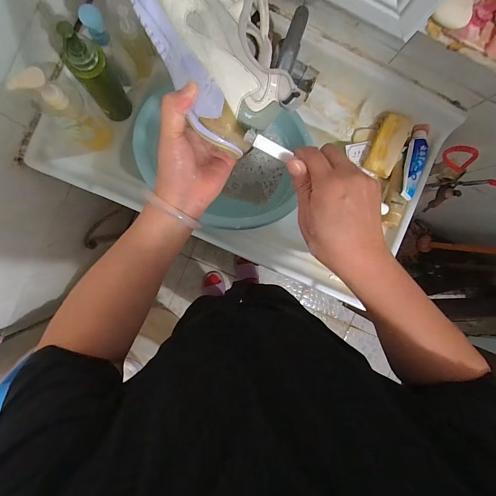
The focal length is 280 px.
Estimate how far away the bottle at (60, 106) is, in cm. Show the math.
Edges: (17, 72), (111, 144)
Physical size ≈ 20.0 cm
Size in pixels = √((111 − 17)² + (144 − 72)²) = 118 px
Depth = focal length × physical size / size in pixels = 280 × 20.0 / 118 = 47.5 cm
